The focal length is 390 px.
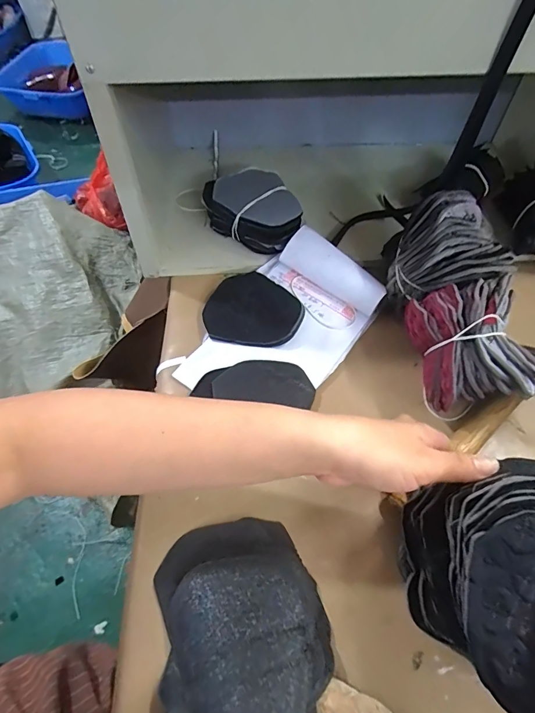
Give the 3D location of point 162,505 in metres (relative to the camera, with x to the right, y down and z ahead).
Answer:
(-0.090, 0.128, 0.332)

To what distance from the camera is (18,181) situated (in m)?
1.438

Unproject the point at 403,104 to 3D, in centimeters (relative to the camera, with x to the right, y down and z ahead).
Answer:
(20.4, -37.9, 58.2)

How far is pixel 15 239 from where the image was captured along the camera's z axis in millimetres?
785

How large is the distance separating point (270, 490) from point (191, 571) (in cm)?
8.8

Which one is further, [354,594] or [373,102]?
[373,102]

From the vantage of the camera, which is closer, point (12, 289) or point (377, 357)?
point (377, 357)

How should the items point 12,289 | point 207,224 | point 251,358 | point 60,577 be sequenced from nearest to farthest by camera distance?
point 251,358, point 207,224, point 12,289, point 60,577

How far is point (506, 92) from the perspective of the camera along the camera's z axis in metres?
0.567

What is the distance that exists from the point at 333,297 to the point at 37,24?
7.795ft

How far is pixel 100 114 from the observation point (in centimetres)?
30.8

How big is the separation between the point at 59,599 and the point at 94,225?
835 millimetres

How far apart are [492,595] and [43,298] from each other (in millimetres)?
820

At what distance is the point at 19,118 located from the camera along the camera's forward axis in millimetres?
1742

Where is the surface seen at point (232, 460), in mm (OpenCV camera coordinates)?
(-23, 68, 252)

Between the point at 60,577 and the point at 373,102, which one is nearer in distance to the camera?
the point at 373,102

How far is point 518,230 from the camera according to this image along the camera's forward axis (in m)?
0.484

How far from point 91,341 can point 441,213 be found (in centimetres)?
66.9

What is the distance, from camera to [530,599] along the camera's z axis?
20.9 centimetres

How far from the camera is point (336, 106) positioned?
58.1cm

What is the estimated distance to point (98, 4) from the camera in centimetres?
25.9

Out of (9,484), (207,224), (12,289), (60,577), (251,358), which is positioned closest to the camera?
(9,484)

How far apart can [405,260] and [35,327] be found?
0.688m
